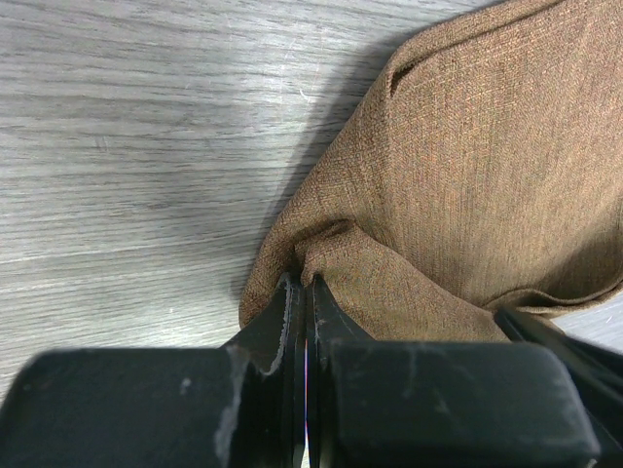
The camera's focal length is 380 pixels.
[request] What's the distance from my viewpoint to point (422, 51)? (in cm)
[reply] In this image, the depth of point (422, 51) is roughly 12.7 centimeters.
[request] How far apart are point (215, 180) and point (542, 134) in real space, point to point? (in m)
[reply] As the crow flies, point (215, 180) to point (542, 134) is 0.150 meters.
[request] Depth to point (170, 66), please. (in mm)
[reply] The z-distance from the camera to point (170, 66) is 99 millimeters.
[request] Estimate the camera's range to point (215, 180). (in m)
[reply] The distance from the camera to point (215, 180) is 0.120 meters.
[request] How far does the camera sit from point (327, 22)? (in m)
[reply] The z-distance from the camera to point (327, 22) is 0.110 meters.
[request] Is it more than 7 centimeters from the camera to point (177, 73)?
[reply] yep
